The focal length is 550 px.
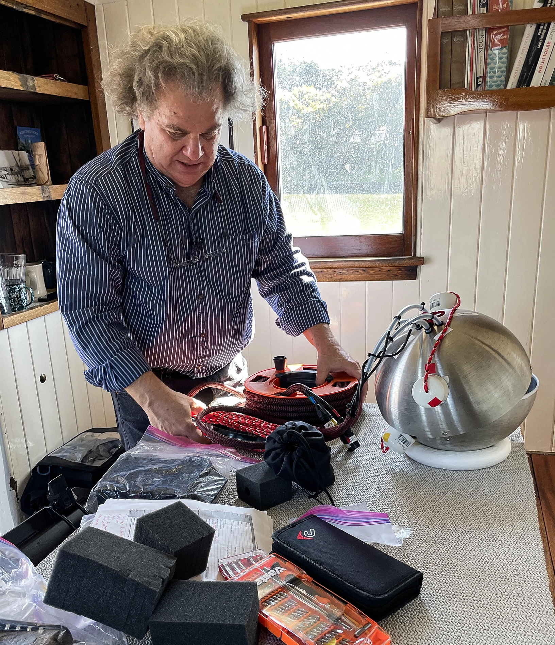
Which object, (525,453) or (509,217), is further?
(509,217)

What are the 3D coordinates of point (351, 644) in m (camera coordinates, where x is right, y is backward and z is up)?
(0.08, -0.60, -0.35)

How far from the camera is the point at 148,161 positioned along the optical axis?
1.32 meters

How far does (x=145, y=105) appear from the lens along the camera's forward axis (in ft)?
3.94

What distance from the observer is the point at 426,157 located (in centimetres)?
218

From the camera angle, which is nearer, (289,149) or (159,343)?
(159,343)

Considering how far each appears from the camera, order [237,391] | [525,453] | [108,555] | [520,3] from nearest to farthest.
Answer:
[108,555] → [525,453] → [237,391] → [520,3]

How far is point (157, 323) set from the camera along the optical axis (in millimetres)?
1359

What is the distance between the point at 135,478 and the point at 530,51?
6.16 ft

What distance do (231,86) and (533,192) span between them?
1372 mm

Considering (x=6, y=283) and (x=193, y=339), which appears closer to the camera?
(x=193, y=339)

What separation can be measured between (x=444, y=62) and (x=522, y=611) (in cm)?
184

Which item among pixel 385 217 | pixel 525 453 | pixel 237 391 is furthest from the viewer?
pixel 385 217

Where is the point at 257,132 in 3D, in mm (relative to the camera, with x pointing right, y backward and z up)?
(-82, -2322, 800)

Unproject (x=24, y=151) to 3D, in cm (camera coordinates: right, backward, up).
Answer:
(-102, -223, 69)

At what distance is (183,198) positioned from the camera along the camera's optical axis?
1361mm

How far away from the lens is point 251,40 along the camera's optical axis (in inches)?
87.4

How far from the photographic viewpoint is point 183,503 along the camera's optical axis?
0.82 metres

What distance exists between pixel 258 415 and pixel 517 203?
1.51 meters

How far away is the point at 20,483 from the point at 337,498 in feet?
5.16

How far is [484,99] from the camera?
1933 millimetres

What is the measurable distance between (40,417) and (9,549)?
1.54 meters

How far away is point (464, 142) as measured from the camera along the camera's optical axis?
6.94 ft
